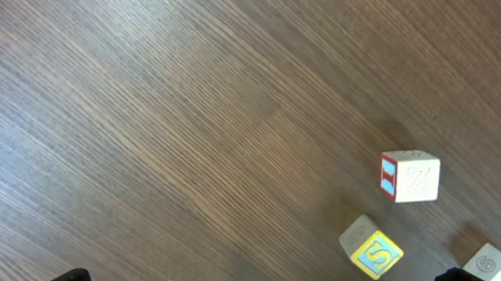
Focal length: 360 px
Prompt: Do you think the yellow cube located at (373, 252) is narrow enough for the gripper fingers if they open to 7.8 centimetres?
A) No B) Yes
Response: B) Yes

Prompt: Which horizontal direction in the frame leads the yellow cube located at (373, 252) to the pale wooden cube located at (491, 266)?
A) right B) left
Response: A) right

